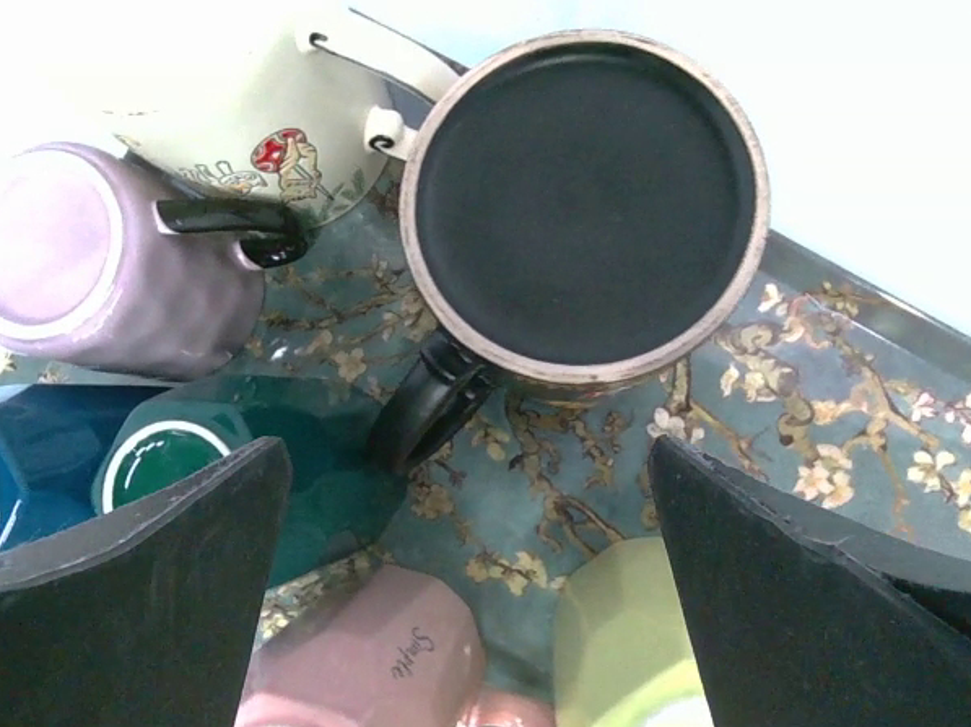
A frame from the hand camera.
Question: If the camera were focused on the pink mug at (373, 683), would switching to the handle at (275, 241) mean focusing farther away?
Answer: Yes.

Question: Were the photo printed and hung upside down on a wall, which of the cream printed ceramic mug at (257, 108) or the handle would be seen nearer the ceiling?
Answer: The handle.

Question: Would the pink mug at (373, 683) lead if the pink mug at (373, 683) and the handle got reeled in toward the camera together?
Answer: Yes.

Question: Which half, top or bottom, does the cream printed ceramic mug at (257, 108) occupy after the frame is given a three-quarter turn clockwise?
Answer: Bottom.

